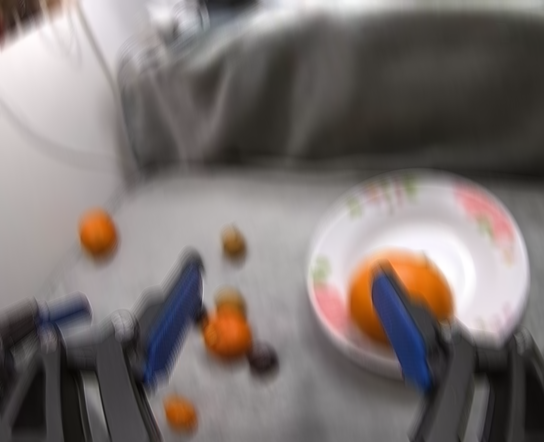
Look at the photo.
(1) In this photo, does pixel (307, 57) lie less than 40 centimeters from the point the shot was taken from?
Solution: yes
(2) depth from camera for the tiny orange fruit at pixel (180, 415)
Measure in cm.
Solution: 17.1
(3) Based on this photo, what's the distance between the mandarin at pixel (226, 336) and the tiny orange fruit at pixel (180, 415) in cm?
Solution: 7.8
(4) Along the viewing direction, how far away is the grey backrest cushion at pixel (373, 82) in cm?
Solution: 23.2
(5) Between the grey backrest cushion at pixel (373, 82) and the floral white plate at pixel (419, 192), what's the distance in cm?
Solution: 11.4
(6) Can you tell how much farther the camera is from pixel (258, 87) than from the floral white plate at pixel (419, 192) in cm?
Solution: 5.5
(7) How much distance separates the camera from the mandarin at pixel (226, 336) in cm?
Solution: 20.4
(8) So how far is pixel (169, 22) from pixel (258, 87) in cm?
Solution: 18.3
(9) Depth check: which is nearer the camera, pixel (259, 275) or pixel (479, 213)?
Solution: pixel (479, 213)
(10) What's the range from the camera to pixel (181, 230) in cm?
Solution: 36.2
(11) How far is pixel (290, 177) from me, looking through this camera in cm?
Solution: 36.5
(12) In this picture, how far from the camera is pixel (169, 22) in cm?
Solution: 30.6
